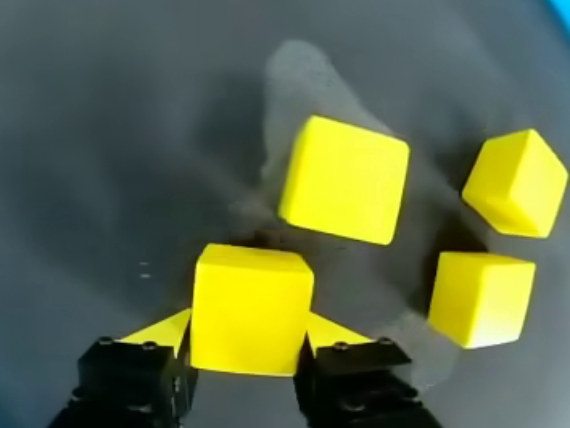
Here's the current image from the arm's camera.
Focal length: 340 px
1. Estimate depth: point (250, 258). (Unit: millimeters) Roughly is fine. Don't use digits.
one hundred one millimetres
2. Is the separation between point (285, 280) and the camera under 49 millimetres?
nope
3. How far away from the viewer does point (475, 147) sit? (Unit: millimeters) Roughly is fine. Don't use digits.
one hundred twenty-nine millimetres
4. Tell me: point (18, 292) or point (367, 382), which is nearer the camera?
point (367, 382)
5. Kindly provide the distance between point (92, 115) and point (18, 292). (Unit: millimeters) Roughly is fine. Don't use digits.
eighty-two millimetres
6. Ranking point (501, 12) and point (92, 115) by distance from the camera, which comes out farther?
point (501, 12)
